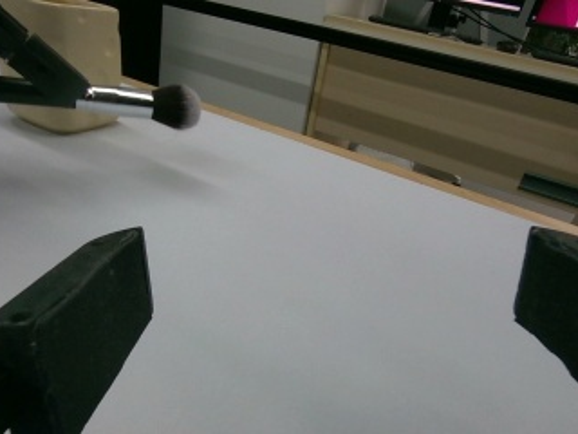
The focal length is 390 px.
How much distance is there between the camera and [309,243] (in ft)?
0.911

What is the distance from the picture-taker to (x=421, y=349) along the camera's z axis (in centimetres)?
20.4

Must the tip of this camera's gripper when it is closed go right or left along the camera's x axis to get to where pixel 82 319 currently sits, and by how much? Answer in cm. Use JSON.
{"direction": "left", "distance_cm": 4.6}

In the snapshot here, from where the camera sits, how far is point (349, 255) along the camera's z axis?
272mm

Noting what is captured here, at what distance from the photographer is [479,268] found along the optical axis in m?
0.287

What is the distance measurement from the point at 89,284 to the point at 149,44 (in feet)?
5.106

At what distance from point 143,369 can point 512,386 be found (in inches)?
6.90

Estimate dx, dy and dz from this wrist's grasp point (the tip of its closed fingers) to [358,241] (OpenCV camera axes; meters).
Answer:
(0.040, 0.012, 0.179)

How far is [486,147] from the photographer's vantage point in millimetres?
1319

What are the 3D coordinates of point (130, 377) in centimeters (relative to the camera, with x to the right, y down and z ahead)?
(-6.5, 6.6, 16.3)

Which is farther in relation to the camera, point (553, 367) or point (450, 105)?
point (450, 105)

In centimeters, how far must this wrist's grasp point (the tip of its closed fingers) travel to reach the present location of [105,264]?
6.0

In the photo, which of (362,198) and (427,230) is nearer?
(427,230)

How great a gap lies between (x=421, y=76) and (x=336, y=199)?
1.166 m

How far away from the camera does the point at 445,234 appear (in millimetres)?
326

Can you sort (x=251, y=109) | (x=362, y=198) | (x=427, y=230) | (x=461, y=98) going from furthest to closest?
(x=251, y=109), (x=461, y=98), (x=362, y=198), (x=427, y=230)

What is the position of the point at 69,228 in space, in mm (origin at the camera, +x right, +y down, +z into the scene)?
(-136, 7, 246)

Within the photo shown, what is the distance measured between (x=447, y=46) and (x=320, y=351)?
128.7 centimetres

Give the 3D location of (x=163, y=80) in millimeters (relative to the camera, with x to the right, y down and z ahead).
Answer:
(-567, -617, 1786)

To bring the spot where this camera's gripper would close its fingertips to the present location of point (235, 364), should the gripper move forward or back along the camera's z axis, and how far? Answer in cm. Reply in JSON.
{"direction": "forward", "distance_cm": 6.5}

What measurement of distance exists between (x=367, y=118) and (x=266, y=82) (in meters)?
0.431

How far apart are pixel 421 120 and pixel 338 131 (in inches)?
12.76

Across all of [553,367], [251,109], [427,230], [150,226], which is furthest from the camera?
[251,109]

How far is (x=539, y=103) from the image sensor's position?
1.193 metres

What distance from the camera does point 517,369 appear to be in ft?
0.661

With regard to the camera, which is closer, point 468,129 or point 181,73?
point 468,129

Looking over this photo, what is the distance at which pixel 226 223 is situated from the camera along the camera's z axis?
284mm
